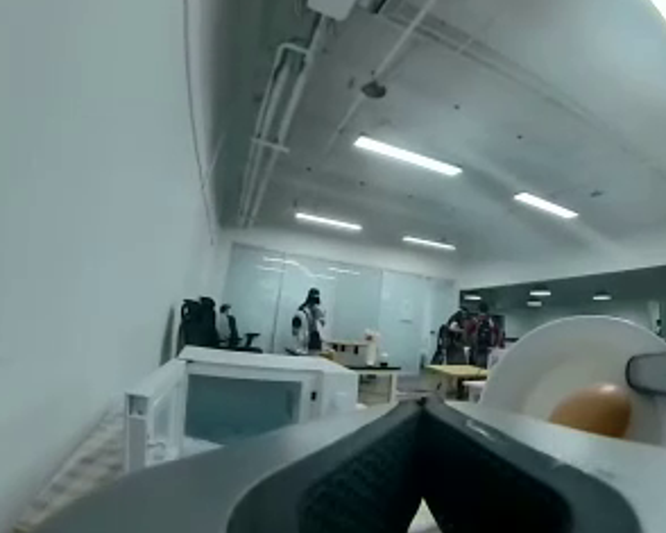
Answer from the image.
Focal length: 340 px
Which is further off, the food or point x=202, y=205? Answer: Point x=202, y=205.
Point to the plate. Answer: x=571, y=354
